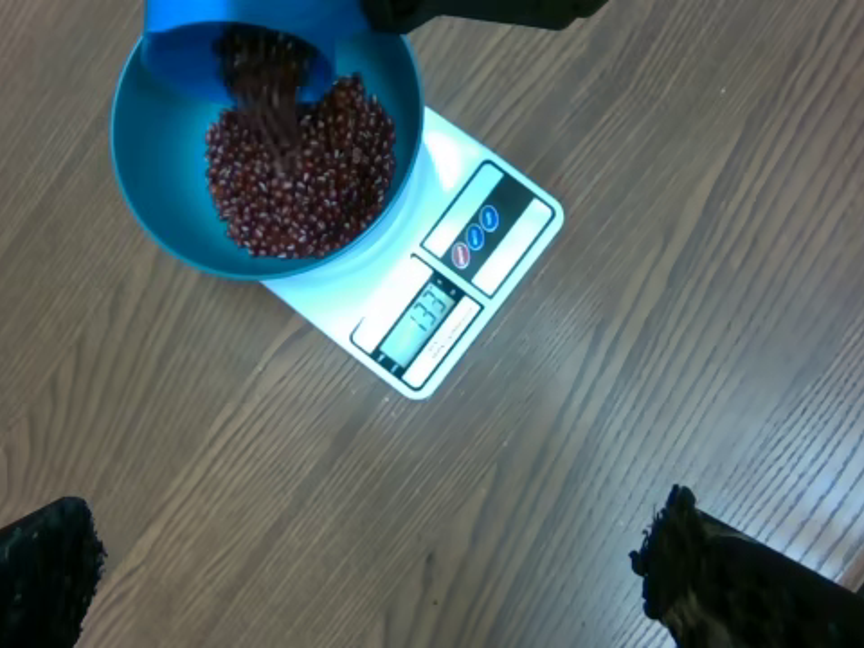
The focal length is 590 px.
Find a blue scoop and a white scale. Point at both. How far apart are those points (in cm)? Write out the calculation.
Blue scoop: pixel (168, 56), depth: about 26.0 cm
White scale: pixel (404, 299), depth: about 36.4 cm
Offset across the image: about 15.1 cm
Depth offset = 36.4 - 26.0 = 10.4 cm
Distance = sqrt(offset across the image^2 + depth offset^2) = sqrt(15.1^2 + 10.4^2) = 18.3 cm
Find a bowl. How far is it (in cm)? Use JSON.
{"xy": [159, 119], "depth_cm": 33.6}
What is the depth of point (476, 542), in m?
0.366
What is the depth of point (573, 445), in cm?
36.1
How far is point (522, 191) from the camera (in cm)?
35.8
